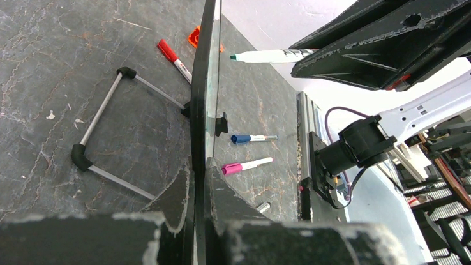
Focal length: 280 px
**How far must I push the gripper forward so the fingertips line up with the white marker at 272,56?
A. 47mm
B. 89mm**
B.

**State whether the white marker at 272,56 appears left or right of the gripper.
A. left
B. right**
B.

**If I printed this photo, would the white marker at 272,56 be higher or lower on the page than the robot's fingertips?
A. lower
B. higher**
B.

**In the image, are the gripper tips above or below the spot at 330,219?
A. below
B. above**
B.

